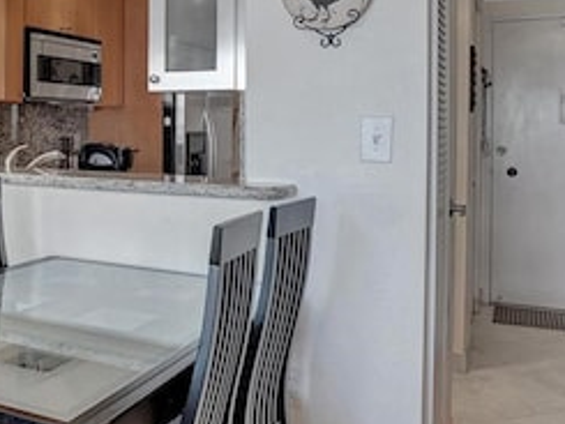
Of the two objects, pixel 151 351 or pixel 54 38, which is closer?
pixel 151 351

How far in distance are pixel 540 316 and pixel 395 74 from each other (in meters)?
3.63

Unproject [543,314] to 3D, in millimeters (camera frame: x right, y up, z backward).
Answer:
(1670, -645, -5556)

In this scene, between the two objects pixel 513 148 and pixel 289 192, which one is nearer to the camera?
pixel 289 192

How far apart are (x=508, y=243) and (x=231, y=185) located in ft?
12.2

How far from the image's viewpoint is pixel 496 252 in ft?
18.8

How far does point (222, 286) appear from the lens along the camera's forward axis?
1524 millimetres

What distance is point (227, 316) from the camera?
5.21 ft

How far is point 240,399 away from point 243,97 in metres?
1.04

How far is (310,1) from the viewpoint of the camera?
91.8 inches

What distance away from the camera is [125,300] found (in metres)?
2.15

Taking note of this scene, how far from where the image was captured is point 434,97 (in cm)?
238

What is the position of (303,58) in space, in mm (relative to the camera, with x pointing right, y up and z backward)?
(60, 496, -2373)

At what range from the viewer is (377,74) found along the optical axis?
230cm

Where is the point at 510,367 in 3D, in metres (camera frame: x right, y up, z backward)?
(1.14, -0.78, -4.35)

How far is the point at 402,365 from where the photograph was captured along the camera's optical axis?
7.81ft

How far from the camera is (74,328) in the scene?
185 cm

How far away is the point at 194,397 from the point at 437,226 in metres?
1.30

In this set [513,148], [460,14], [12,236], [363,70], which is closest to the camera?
[363,70]

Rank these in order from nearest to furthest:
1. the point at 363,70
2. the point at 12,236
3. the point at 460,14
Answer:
the point at 363,70 < the point at 12,236 < the point at 460,14

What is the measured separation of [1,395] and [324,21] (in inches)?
59.2

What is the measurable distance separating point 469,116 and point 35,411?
3.02 meters

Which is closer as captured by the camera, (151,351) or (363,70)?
(151,351)
